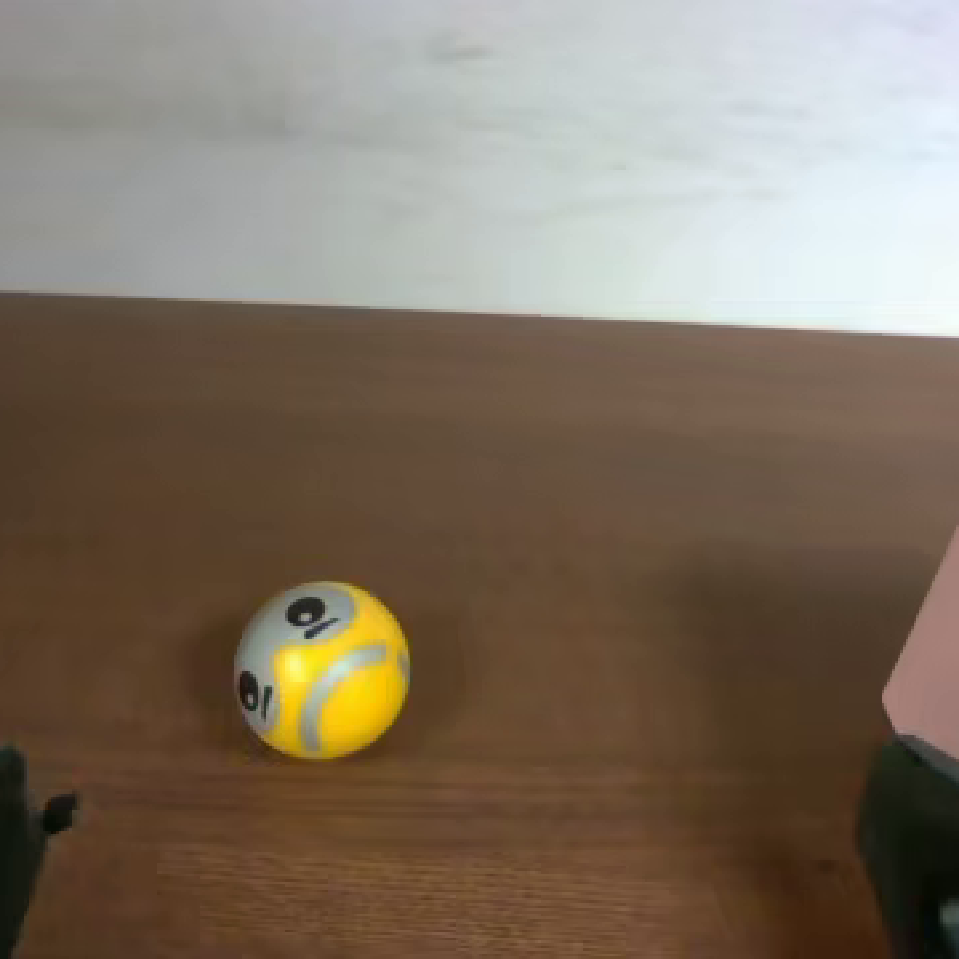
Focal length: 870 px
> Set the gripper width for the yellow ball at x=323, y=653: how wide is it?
Maybe 5.7 cm.
